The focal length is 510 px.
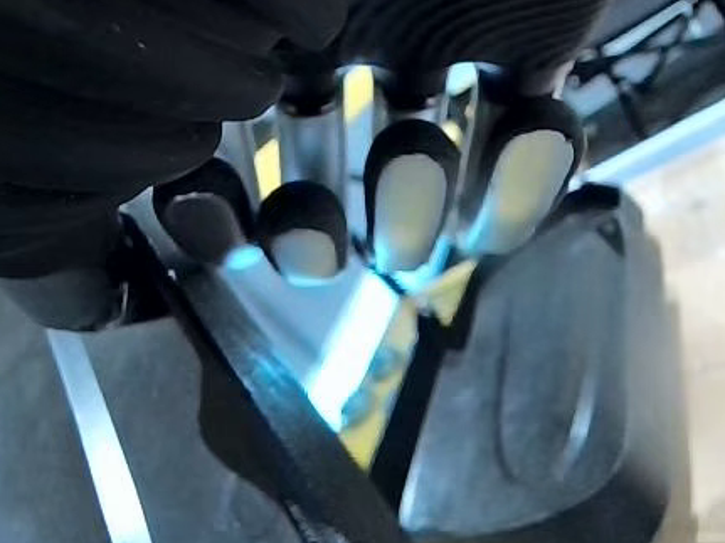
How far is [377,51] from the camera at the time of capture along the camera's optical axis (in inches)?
3.34

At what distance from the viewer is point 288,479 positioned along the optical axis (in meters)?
0.088

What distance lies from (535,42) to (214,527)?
0.328 ft

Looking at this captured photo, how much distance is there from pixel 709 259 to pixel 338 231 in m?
0.341

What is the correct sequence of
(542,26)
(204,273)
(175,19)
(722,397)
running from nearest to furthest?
(175,19), (542,26), (204,273), (722,397)

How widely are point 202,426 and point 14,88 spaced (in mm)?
67

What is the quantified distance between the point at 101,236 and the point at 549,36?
3.26 inches

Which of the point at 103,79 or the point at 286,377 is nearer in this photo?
the point at 103,79

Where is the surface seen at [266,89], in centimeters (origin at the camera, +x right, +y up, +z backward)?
(-1.3, 2.5, -7.0)

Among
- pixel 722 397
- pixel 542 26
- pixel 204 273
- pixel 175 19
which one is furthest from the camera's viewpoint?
pixel 722 397

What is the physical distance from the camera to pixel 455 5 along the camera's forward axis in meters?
0.073

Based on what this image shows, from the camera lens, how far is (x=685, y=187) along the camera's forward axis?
0.421m

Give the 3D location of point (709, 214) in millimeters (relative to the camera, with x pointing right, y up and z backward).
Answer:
(250, 42, -383)

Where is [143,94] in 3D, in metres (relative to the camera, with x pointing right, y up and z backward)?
(-0.025, 0.020, -0.057)

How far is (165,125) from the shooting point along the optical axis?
6.4 centimetres

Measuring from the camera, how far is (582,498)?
219 millimetres

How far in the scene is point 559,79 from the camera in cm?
9.2

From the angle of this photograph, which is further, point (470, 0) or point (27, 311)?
point (27, 311)

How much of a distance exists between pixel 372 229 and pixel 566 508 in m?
0.172

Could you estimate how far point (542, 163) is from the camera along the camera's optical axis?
0.326 ft

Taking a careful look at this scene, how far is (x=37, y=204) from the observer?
66mm

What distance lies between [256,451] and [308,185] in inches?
2.11

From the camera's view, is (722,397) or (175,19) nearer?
(175,19)
